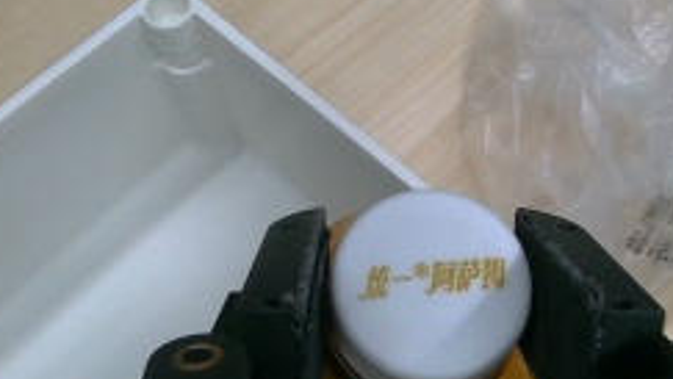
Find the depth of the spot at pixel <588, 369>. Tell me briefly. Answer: Estimated at 7.2 cm.
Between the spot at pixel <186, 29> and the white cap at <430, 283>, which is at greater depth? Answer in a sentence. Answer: The spot at pixel <186, 29> sits farther back.
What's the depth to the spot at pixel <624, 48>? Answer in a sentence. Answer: The spot at pixel <624, 48> sits about 22.8 cm away.
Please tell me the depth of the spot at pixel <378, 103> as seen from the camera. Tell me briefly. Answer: Looks like 29.1 cm.
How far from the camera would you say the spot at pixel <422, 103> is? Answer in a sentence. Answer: That's 29.0 cm.
